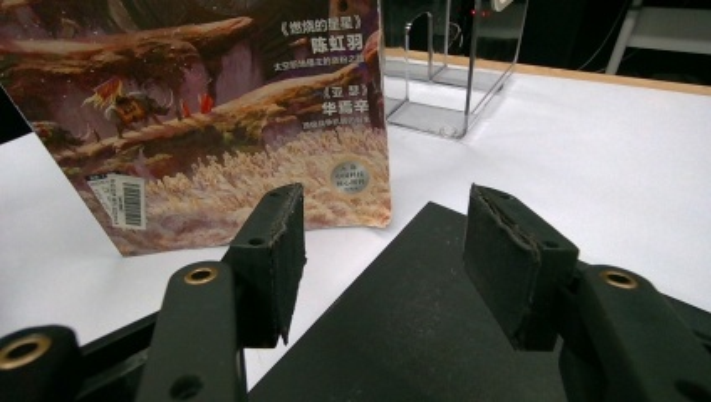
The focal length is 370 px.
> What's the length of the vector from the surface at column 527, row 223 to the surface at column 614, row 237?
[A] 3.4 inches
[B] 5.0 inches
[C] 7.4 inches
[C]
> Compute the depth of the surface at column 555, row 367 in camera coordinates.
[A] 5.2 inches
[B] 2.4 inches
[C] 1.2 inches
[A]
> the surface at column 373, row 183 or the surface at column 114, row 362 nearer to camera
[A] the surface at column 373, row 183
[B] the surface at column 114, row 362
[B]
